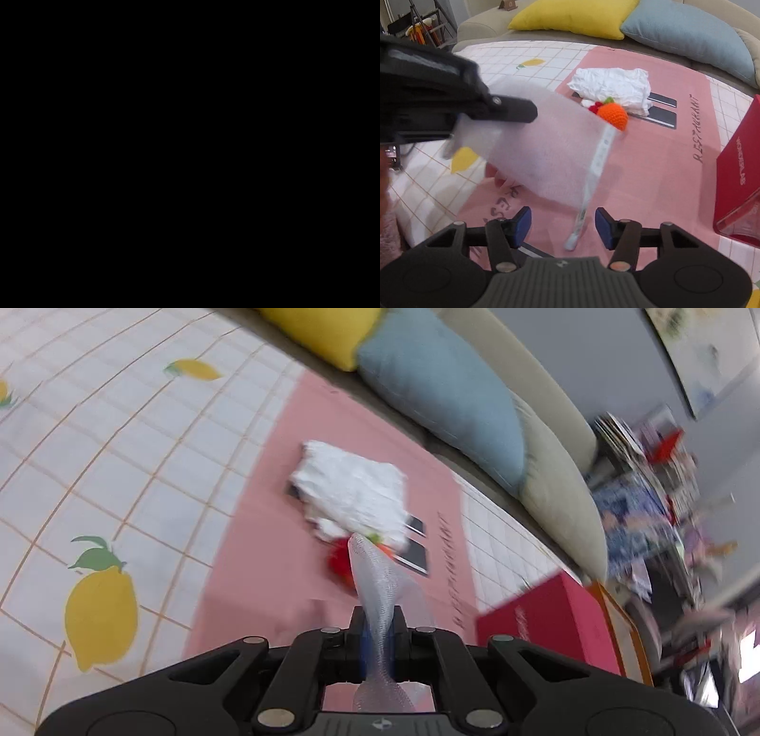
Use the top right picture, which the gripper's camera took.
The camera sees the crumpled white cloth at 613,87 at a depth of 26.2 cm.
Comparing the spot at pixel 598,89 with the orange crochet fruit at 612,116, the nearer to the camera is the orange crochet fruit at 612,116.
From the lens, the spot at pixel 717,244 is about 15.3 cm away.
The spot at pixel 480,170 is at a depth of 23.2 cm.
